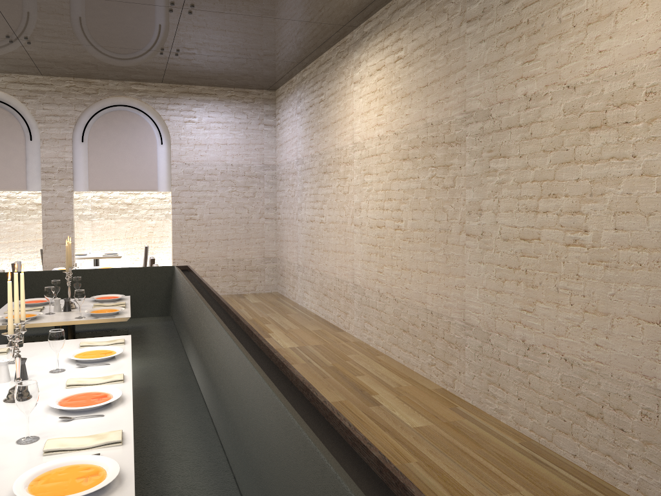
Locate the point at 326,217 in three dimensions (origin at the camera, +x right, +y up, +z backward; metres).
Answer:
(-0.05, 0.10, -8.23)

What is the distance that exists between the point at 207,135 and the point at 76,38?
334 cm

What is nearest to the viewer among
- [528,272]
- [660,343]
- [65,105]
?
[660,343]

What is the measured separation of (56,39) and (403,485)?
7.76 meters

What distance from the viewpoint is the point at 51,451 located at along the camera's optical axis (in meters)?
2.12

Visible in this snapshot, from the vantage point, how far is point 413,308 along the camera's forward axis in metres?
5.77

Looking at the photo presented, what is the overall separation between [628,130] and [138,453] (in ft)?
10.4

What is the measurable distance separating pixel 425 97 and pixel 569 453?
328cm

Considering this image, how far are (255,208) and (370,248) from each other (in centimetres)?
457

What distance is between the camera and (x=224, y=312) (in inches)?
157

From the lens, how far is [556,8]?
149 inches

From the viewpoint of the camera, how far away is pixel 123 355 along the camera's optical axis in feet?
11.5

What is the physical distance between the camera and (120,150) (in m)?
10.1

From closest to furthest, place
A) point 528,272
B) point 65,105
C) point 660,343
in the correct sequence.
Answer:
point 660,343
point 528,272
point 65,105

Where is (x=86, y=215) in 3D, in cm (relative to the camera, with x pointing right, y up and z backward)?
(-479, 17, -1125)

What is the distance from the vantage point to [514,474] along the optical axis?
356cm

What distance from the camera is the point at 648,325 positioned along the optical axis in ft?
10.3

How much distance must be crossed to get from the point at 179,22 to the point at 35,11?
5.11 ft

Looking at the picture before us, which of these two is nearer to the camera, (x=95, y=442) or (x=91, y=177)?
(x=95, y=442)

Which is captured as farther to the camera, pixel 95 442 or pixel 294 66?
pixel 294 66

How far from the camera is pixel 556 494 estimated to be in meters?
3.31

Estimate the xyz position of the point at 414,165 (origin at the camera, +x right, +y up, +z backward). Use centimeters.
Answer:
(83, 59, -570)

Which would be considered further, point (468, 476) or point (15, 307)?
point (468, 476)
